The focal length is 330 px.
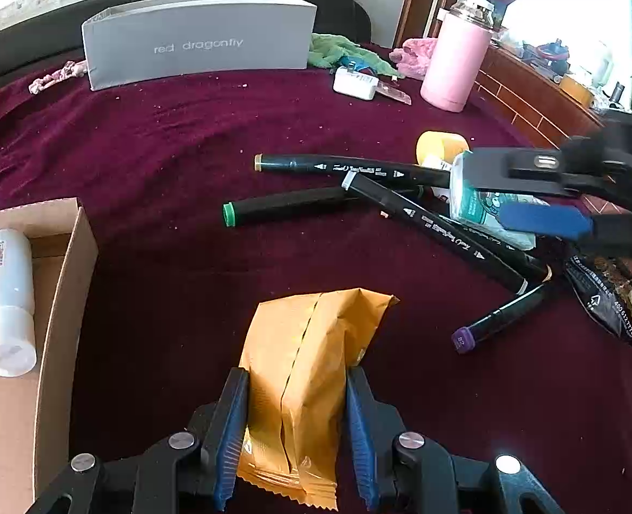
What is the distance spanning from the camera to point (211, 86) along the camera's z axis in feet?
1.056

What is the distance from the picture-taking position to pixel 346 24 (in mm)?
1186

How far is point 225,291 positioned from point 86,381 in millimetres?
82

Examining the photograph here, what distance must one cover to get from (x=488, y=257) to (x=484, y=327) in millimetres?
52

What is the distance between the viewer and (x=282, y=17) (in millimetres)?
324

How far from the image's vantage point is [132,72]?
30.8 centimetres

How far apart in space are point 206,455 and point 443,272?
0.173 metres

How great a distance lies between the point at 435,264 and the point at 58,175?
0.937ft

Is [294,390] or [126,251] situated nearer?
[294,390]

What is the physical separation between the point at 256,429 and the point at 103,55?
41.1 centimetres

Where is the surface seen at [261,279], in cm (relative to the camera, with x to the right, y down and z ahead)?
(-2.8, 1.2, 17.0)

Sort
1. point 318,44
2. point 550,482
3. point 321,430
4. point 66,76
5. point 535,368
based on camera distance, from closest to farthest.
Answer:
point 321,430
point 550,482
point 535,368
point 66,76
point 318,44

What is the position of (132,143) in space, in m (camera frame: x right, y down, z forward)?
(-0.149, -0.099, 0.234)

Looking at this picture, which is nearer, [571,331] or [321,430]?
[321,430]

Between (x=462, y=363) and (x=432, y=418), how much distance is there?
38 mm

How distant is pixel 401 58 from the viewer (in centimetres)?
48.7

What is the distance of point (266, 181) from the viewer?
0.223m

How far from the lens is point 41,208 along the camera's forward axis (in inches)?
5.04

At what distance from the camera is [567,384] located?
160mm

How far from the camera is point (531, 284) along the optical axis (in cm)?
20.5

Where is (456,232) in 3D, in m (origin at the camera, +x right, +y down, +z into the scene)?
(0.088, -0.017, 0.195)

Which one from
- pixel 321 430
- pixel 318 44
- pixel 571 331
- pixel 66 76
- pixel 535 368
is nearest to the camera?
pixel 321 430

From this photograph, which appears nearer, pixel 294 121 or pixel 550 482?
pixel 550 482
